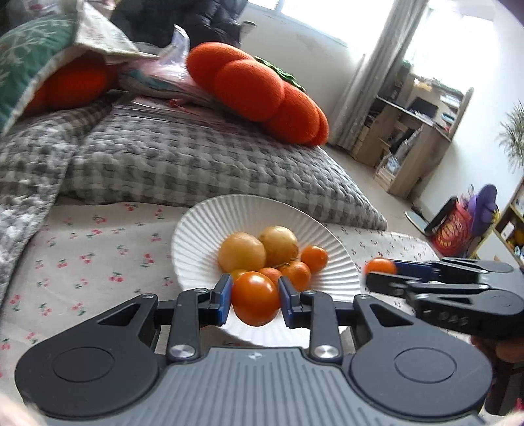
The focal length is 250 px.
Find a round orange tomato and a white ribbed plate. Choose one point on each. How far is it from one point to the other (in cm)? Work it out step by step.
Round orange tomato: pixel (255, 300), depth: about 13.4 cm
White ribbed plate: pixel (200, 231), depth: about 26.2 cm
Offset in the image plane: about 6.8 cm
Depth offset = 26.2 - 13.4 = 12.8 cm
Straight-line distance = sqrt(offset in the image plane^2 + depth offset^2) = sqrt(6.8^2 + 12.8^2) = 14.5 cm
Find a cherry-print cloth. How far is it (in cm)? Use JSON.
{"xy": [91, 258], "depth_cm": 22.2}
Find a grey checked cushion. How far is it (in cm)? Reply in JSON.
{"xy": [130, 159], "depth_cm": 28.3}
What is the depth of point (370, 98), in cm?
190.3
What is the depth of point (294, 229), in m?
0.326
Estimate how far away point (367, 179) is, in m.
1.891
